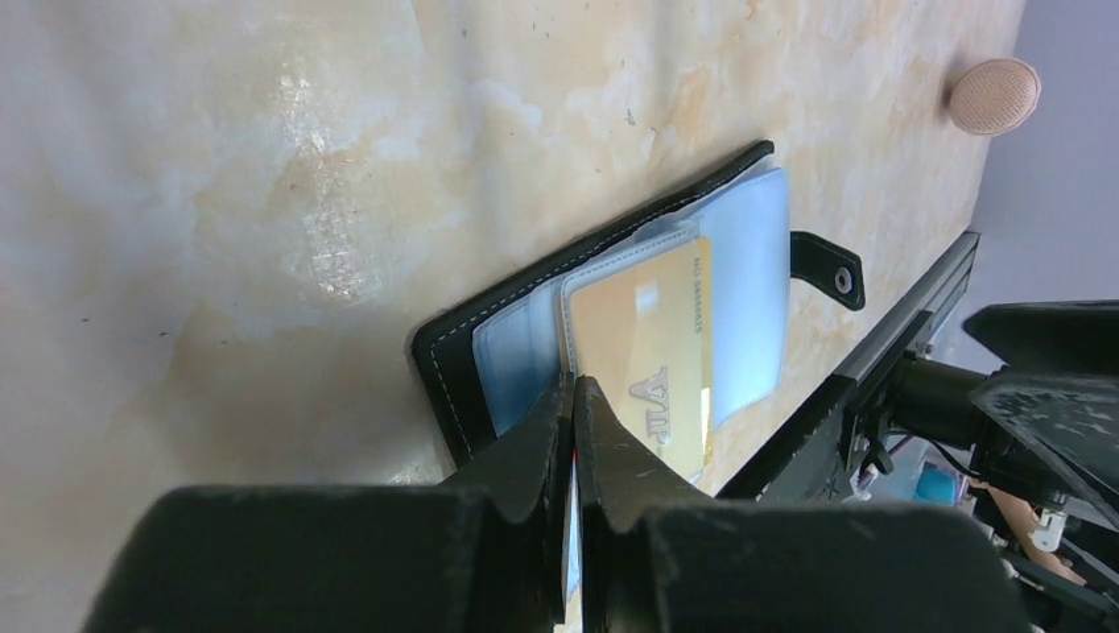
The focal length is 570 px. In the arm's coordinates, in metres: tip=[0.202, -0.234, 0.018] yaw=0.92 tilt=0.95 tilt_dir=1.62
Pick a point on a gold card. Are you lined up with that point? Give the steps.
Gold card: pixel (639, 313)
Going straight down, the gripper lands at: (543, 380)
Error right in the image ≈ 0.024 m
Error up in the image ≈ 0.016 m
Image right, in the arm's axes = (cos(yaw), sin(yaw)) = (cos(0.92), sin(0.92)) = (0.606, 0.796)
Image up, in the arm's axes = (-sin(yaw), cos(yaw)) = (-0.796, 0.606)
Move = error right × image right + error up × image up = 0.024 × (0.606, 0.796) + 0.016 × (-0.796, 0.606) = (0.002, 0.029) m
Target = tip + move = (0.202, -0.234) + (0.002, 0.029) = (0.204, -0.205) m
Distance to move = √(0.002² + 0.029²) = 0.029 m
Lined up (within 0.02 m)? 0.029 ≥ 0.02, so no
